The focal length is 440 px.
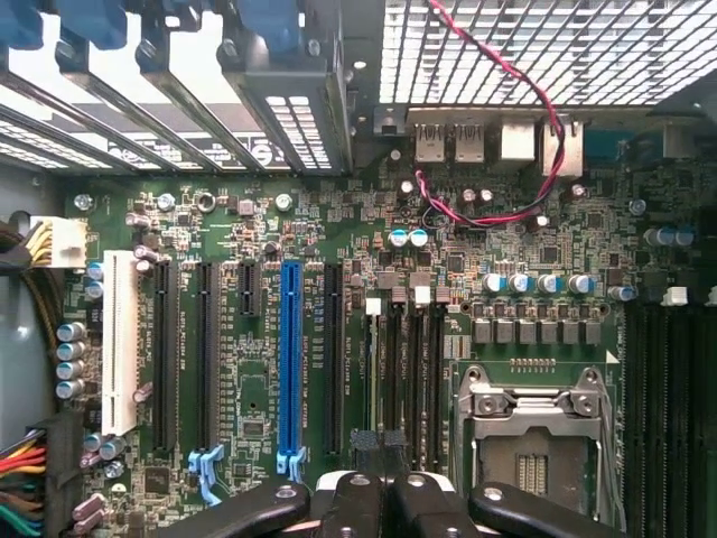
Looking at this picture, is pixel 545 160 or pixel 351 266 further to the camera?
pixel 351 266

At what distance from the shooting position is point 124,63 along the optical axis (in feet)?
0.36

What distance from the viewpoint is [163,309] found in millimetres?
209

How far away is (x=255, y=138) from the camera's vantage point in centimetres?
16.1

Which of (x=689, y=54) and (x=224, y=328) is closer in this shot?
(x=689, y=54)

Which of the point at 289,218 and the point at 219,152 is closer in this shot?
the point at 219,152

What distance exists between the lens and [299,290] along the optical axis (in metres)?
0.21

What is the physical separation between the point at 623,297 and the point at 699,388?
59 millimetres

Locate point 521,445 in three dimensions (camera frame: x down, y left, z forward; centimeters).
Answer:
(8.2, -7.8, 20.9)

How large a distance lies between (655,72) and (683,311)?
11.7 cm

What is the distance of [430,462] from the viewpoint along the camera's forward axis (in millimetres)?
211

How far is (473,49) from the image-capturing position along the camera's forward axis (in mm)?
134

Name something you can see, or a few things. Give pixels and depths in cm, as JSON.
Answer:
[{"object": "green motherboard", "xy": [448, 280], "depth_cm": 21.4}, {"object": "silver metal processor socket", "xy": [537, 433], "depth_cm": 20.9}]

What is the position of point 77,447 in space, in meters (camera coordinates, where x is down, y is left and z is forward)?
(0.083, 0.133, 0.208)

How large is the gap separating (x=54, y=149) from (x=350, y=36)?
5.18 inches

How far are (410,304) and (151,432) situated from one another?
14.2 cm

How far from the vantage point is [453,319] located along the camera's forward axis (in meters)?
0.21

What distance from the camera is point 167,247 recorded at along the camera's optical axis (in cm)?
21.7
